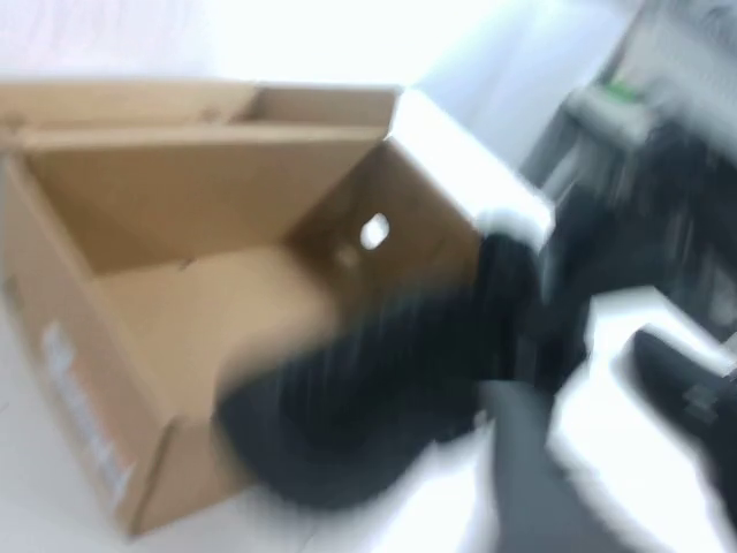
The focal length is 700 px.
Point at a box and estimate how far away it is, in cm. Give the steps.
Location: (177, 248)
Edges: (29, 347), (407, 154)
Span in pixels = sqrt((407 - 29)**2 + (347 - 154)**2) = 424 px
True span ~ 32.5 cm
Distance = focal length * true span / span in pixels = 700 * 32.5 / 424 = 53.7 cm
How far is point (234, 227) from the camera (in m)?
0.577
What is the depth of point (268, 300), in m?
0.579
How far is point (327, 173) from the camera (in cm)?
59.2
